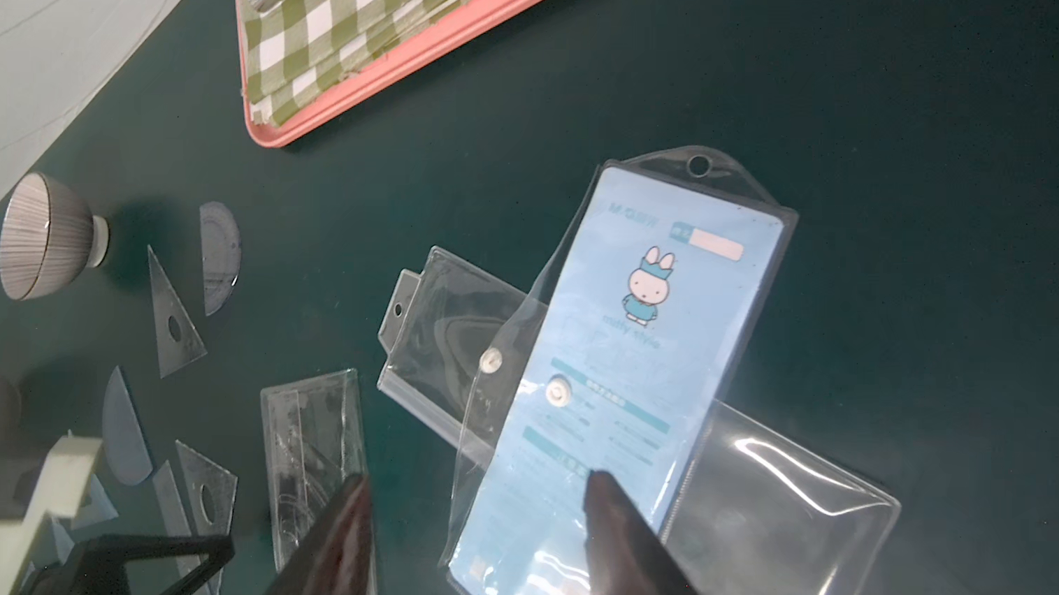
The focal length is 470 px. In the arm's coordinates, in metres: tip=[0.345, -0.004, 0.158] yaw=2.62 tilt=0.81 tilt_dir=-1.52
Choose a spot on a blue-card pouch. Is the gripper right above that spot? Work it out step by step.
Blue-card pouch: at (618, 377)
Going straight down, the gripper lands at: (626, 408)
Gap right in the image ≈ -0.003 m
Gap up in the image ≈ 0.013 m
Image right, in the arm's axes = (cos(yaw), sin(yaw)) = (cos(2.62), sin(2.62)) = (-0.867, 0.498)
Image up, in the arm's axes = (-sin(yaw), cos(yaw)) = (-0.498, -0.867)
Move = gap right × image right + gap up × image up = -0.003 × (-0.867, 0.498) + 0.013 × (-0.498, -0.867) = (-0.004, -0.013) m
Target = tip + move = (0.345, -0.004) + (-0.004, -0.013) = (0.341, -0.017) m
Length of the move = √((-0.004)² + (-0.013)²) = 0.014 m
Lined up (within 0.02 m)? 0.014 < 0.02, so yes
